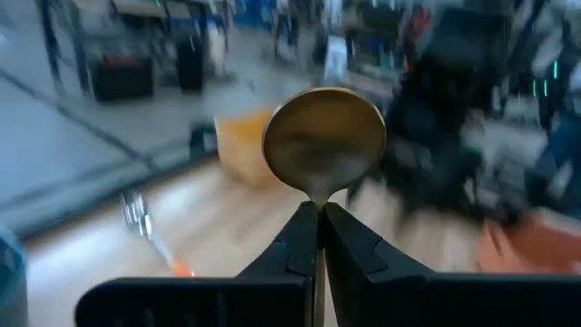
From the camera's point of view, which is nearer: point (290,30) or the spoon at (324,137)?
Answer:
The spoon at (324,137).
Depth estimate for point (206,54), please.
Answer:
11.2 feet.
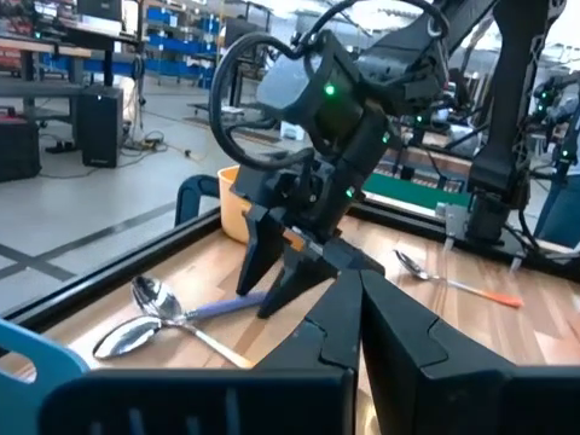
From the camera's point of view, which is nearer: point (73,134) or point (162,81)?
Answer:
Point (73,134).
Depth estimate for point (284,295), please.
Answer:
1.1 feet.
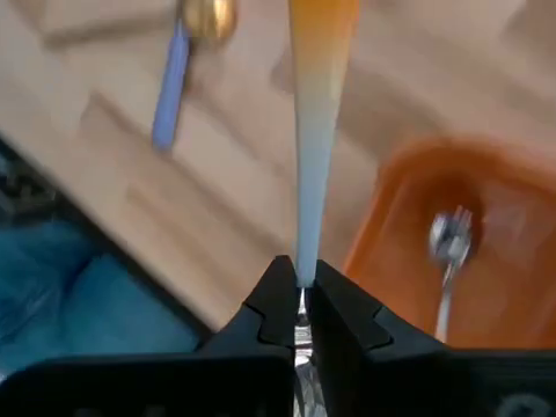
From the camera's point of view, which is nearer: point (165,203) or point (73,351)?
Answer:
Point (165,203).
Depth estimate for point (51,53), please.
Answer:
1.0 feet.
